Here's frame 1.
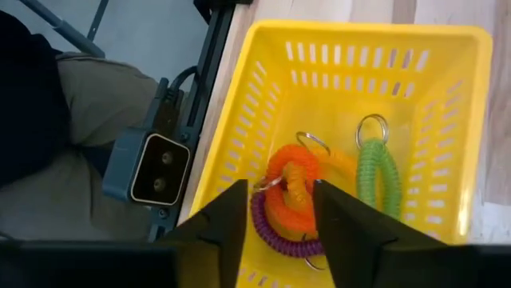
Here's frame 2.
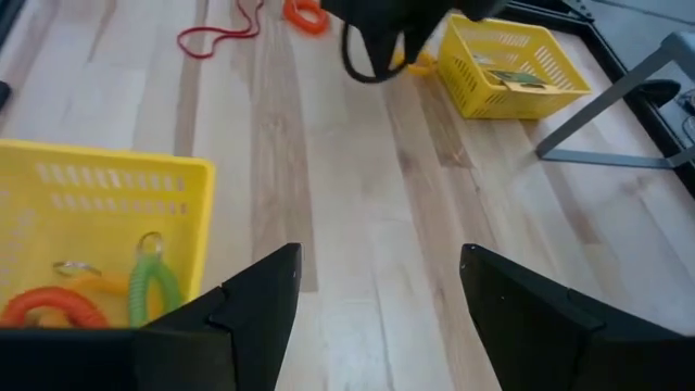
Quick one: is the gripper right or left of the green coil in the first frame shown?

Left

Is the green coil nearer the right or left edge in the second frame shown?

Left

